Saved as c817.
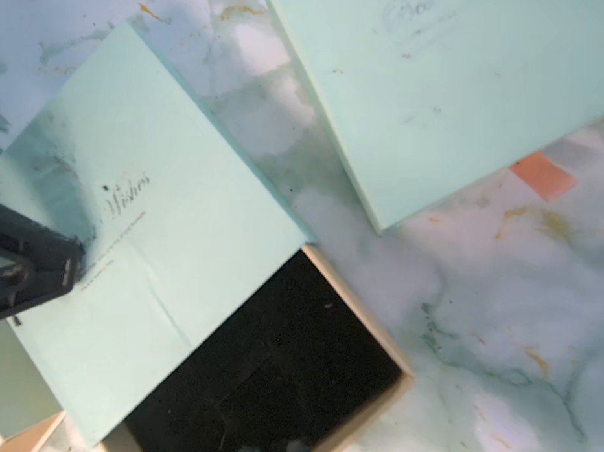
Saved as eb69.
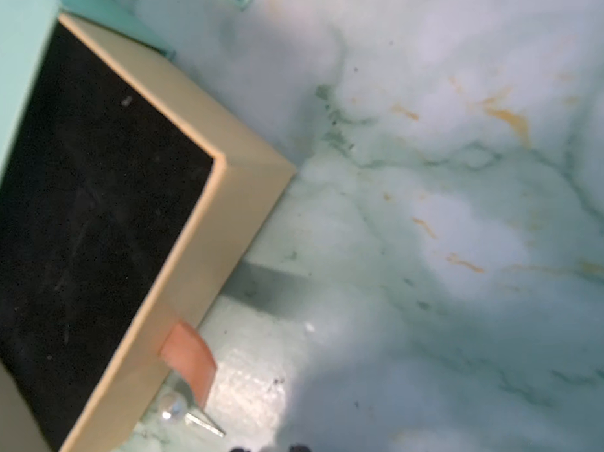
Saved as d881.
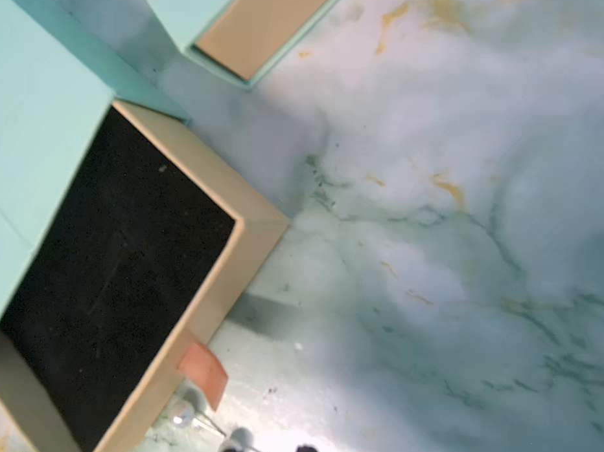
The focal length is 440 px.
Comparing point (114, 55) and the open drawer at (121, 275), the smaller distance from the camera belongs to the open drawer at (121, 275).
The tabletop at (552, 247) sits 109 mm from the camera.
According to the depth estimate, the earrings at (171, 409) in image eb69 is 109 mm from the camera.
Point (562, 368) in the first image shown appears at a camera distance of 151 mm.
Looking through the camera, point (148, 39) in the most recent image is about 138 mm away.
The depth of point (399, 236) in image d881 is 118 mm.
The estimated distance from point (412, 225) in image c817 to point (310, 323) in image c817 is 53 mm.
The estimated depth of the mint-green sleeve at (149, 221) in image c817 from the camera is 131 mm.
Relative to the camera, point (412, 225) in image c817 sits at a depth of 159 mm.
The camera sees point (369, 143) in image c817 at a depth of 126 mm.
